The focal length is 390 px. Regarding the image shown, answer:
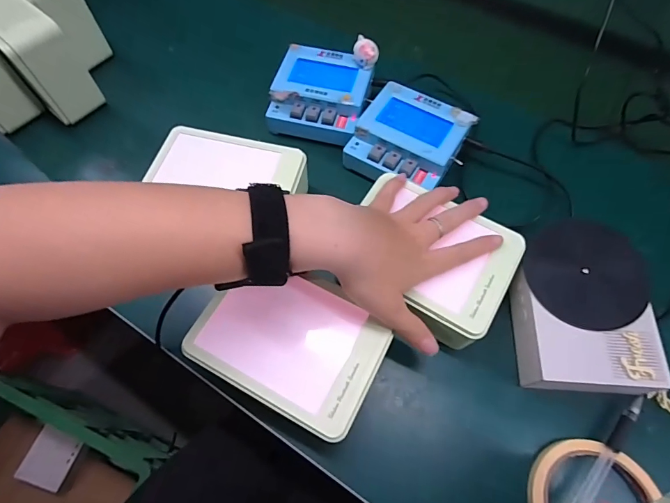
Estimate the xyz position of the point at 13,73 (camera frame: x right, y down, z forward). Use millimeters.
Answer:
(-346, -191, 417)

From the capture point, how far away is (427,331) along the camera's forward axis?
0.292m

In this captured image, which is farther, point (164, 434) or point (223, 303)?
point (164, 434)

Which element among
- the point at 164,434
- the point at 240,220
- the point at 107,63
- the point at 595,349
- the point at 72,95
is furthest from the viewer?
the point at 164,434

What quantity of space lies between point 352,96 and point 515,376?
31.4cm

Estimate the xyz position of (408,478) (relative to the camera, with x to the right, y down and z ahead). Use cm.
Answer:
(5.6, 17.5, 29.8)

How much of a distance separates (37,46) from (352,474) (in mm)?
496

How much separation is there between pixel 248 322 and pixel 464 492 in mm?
210

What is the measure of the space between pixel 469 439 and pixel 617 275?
0.584 ft

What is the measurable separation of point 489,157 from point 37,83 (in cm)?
48.8

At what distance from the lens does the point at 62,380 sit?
95.3 cm

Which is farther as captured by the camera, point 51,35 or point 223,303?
point 51,35

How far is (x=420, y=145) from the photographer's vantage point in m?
0.383

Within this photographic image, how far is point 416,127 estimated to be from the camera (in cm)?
39.7

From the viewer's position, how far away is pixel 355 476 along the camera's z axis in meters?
0.296

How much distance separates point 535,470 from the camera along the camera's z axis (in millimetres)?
295

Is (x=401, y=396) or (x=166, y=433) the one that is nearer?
(x=401, y=396)

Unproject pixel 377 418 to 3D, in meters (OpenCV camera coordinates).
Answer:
(0.034, 0.135, 0.315)

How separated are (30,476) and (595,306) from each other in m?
0.996

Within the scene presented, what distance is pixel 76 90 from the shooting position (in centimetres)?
44.1

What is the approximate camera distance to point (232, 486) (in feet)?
1.357

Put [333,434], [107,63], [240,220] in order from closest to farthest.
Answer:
1. [240,220]
2. [333,434]
3. [107,63]

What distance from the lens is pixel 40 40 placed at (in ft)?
1.280
